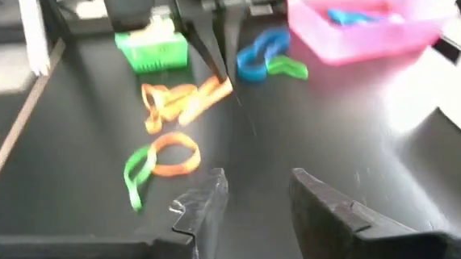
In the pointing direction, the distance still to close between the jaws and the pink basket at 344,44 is 35.6cm.
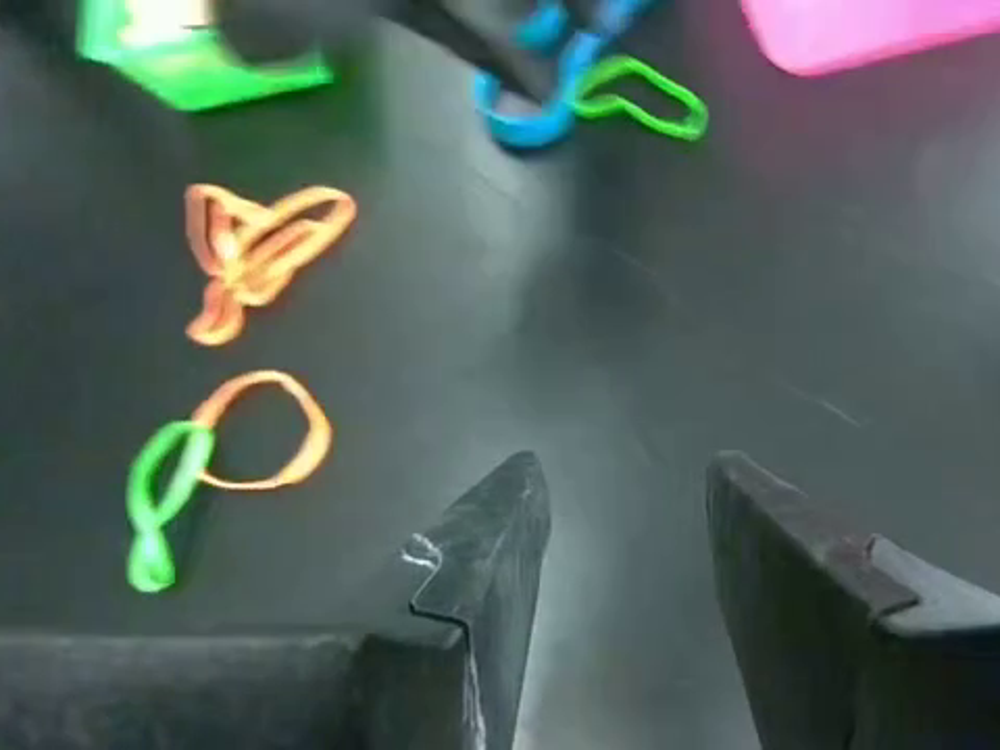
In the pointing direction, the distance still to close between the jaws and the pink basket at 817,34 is 28.7cm.
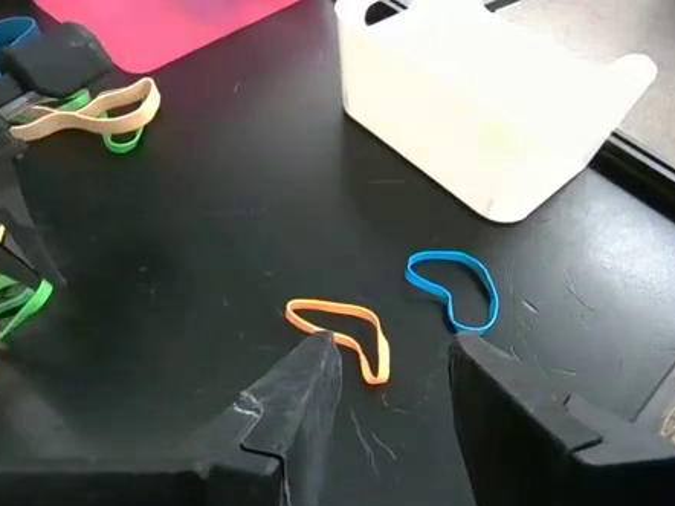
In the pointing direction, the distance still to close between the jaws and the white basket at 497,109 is 20.3cm.
